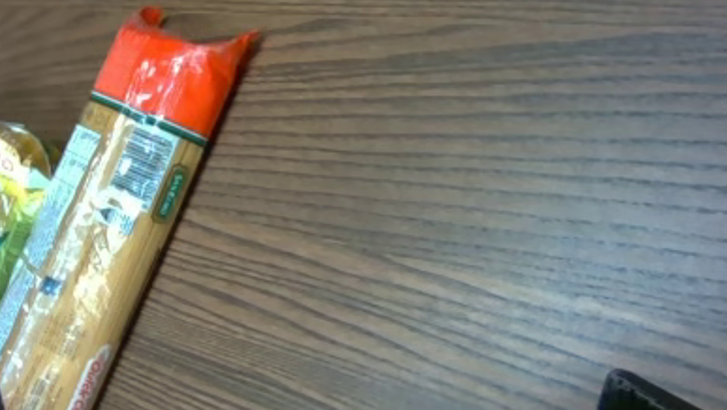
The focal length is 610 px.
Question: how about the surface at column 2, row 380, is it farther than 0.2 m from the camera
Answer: Yep

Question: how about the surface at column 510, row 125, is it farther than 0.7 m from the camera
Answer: Nope

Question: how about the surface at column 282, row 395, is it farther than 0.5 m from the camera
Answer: Nope

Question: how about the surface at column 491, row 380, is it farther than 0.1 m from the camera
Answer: Yep

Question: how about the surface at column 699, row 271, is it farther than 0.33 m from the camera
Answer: Nope

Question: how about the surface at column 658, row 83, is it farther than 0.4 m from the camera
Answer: Nope

